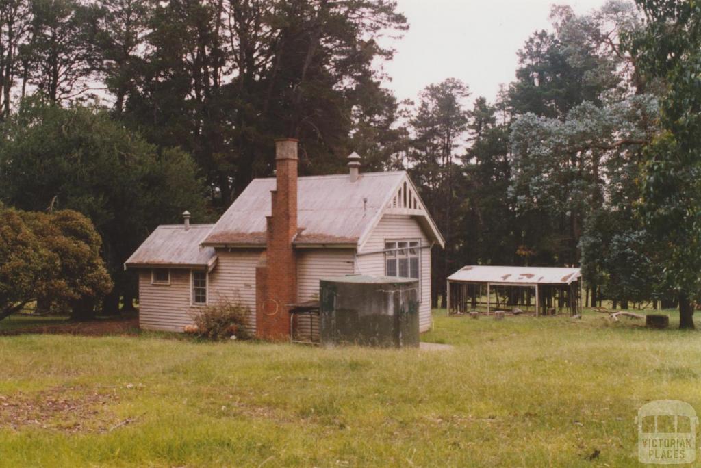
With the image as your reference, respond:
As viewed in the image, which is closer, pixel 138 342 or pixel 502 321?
pixel 138 342

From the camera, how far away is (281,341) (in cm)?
2147

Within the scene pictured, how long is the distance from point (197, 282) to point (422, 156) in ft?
104

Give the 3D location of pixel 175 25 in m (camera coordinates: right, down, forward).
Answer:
(-9.11, -10.86, 34.50)

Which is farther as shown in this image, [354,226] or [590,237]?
[590,237]

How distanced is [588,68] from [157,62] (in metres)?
28.5

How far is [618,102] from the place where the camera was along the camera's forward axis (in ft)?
99.1

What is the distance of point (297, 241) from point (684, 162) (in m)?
14.0

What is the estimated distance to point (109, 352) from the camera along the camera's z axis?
56.0 ft

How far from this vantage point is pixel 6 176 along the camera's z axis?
28.2 m

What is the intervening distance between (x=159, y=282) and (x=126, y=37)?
779 inches

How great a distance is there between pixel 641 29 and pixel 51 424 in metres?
11.3

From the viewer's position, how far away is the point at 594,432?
28.4 ft

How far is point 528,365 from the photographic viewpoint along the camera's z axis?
1391 cm

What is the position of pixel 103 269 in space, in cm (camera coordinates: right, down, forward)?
(-915, 133, 2448)

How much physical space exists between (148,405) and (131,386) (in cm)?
179

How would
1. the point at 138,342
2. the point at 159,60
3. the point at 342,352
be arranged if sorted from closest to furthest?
the point at 342,352 → the point at 138,342 → the point at 159,60

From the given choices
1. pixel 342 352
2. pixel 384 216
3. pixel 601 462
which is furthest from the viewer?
pixel 384 216

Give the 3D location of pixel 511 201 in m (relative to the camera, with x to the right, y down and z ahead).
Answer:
(11.47, -2.31, 47.12)

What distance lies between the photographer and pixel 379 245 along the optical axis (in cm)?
2264

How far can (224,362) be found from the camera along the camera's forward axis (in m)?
14.4

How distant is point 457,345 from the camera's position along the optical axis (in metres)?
20.5

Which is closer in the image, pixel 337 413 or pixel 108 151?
pixel 337 413
